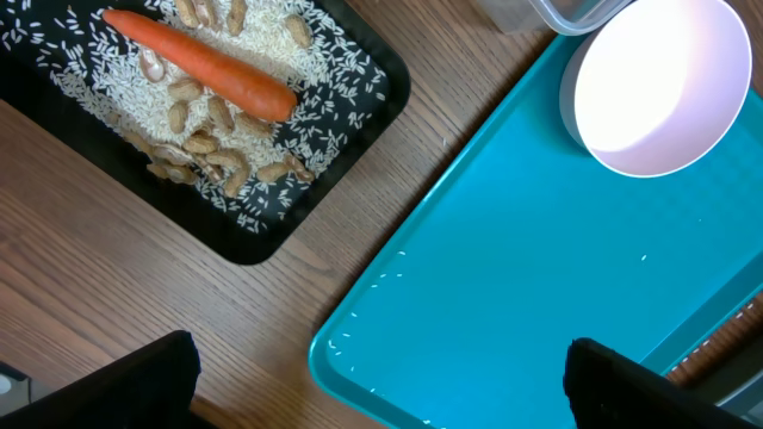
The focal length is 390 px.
Would the teal tray @ x=546, y=252 remain out ahead of the end effector after it moves 12 inches forward?
[A] No
[B] Yes
[A]
Would the carrot remain out ahead of the end effector after it moves 4 inches forward?
[A] Yes
[B] No
[A]
Would the black tray @ x=30, y=94 remain out ahead of the end effector after it moves 10 inches forward?
[A] No
[B] Yes
[A]
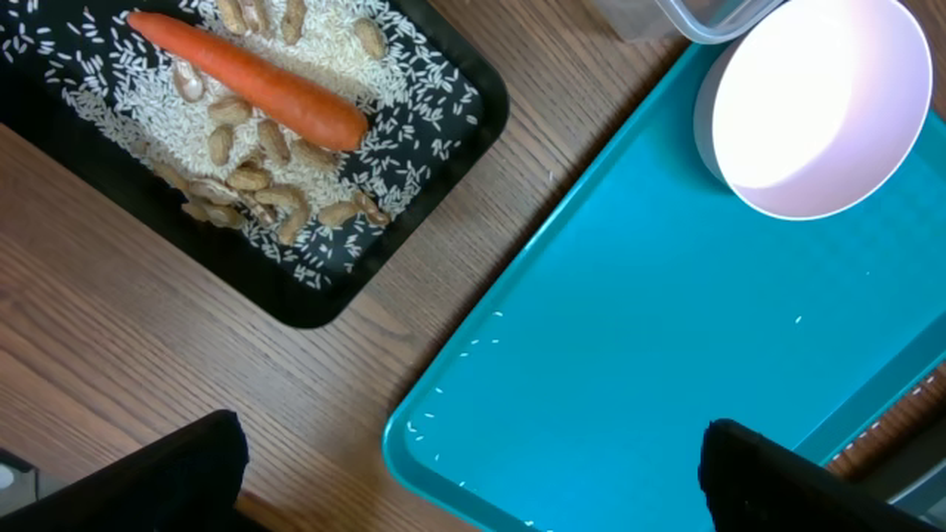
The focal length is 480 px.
Would the black tray @ x=37, y=116 remain out ahead of the end effector after it moves 20 inches forward?
[A] No
[B] Yes
[A]
Would the carrot remain out ahead of the end effector after it moves 20 inches forward?
[A] Yes
[B] No
[B]
Would the teal tray @ x=677, y=312 remain out ahead of the end effector after it moves 5.6 inches forward?
[A] No
[B] Yes
[B]
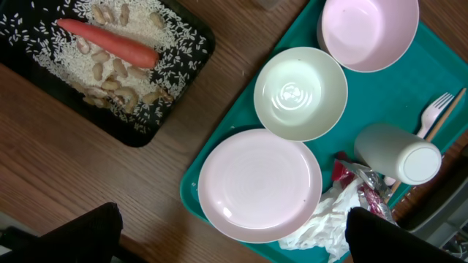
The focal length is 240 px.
Would the pink plate @ x=260, y=179 remain out ahead of the end effector after it moves 12 inches forward?
[A] Yes
[B] No
[B]
Would the wooden stick @ x=437, y=126 remain out ahead of the end effector after it moves 5 inches forward?
[A] No
[B] Yes
[B]
Would the teal tray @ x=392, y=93 remain out ahead of the end effector after it moves 20 inches forward?
[A] No
[B] Yes
[A]
